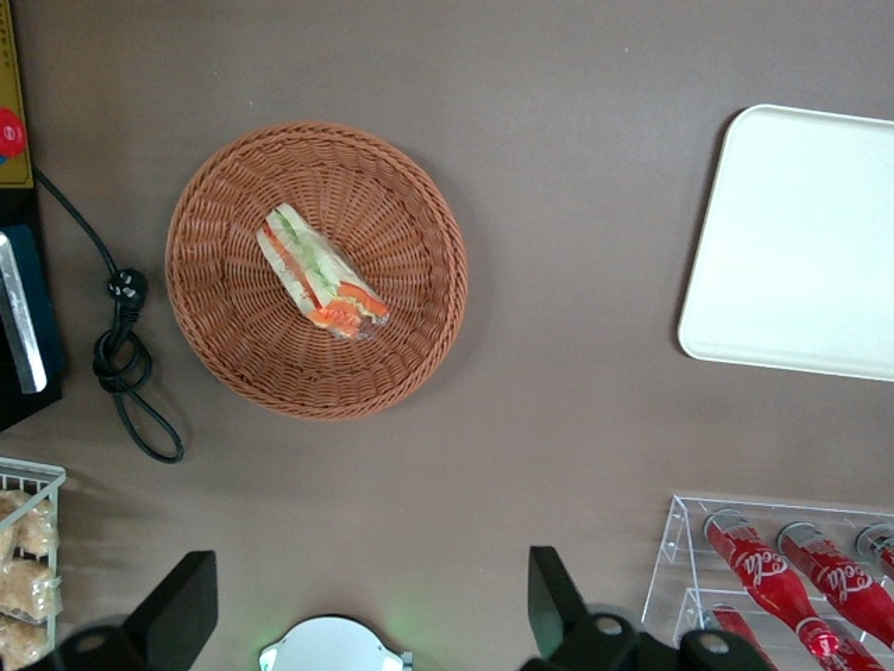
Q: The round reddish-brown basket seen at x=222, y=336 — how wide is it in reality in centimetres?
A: 29.3 centimetres.
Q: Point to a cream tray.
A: x=798, y=252
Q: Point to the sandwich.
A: x=323, y=271
